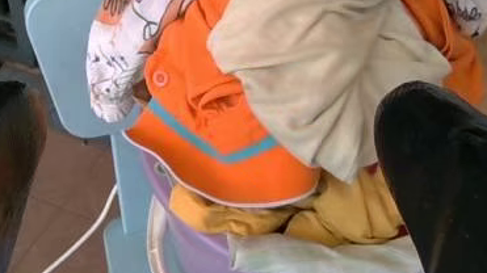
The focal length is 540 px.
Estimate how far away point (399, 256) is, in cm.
33.3
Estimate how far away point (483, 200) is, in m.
0.069
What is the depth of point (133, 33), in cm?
42.7
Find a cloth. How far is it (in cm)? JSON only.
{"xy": [196, 125], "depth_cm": 35.7}
